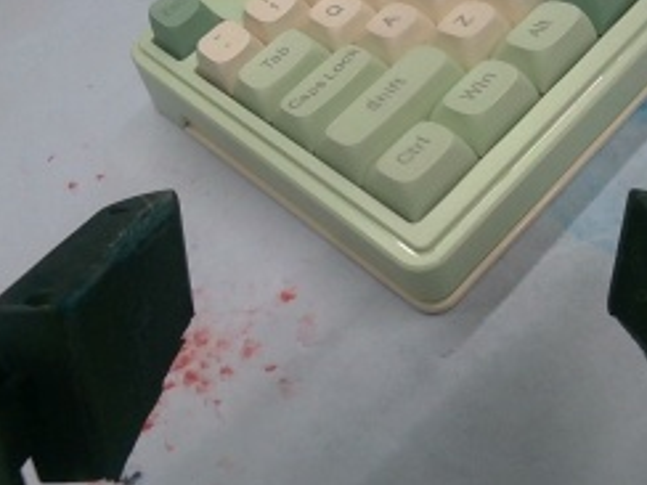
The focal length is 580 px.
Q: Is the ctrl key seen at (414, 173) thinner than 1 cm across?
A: no
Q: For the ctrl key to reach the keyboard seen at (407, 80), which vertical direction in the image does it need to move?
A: up
